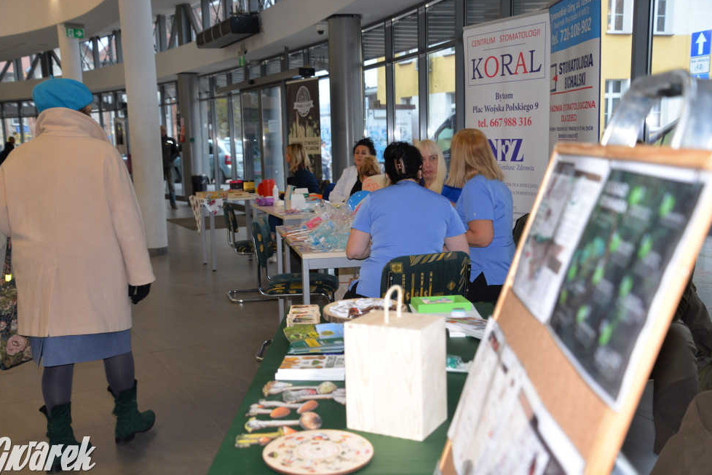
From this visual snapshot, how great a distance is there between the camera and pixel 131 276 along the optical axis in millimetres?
2531

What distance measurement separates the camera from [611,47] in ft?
14.2

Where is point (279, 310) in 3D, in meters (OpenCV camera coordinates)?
(-0.57, 0.55, 4.54)

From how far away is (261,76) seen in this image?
1241 cm

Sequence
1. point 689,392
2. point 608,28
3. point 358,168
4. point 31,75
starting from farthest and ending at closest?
point 31,75 > point 358,168 > point 608,28 > point 689,392

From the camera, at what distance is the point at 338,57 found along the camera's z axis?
8318 millimetres

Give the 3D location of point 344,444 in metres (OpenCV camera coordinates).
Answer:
(-0.02, 0.40, 1.17)

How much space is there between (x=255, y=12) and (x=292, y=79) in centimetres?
146

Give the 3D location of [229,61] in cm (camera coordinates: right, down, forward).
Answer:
(-269, -374, 1293)

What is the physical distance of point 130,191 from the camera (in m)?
2.53

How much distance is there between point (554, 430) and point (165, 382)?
3.37 m

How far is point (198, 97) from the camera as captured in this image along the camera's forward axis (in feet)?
51.6

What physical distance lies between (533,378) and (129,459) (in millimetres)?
2508

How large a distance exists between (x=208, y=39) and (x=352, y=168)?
681cm

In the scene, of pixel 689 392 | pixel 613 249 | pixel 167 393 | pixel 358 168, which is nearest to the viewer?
pixel 613 249

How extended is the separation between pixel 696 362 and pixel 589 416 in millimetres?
2055

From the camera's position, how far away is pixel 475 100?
5.00 meters

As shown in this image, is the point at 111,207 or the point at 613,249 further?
the point at 111,207

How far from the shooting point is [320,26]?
863 cm

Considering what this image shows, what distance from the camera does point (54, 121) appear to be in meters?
2.43

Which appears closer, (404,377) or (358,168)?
(404,377)

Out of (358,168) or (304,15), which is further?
(304,15)

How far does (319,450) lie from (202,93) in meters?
15.9
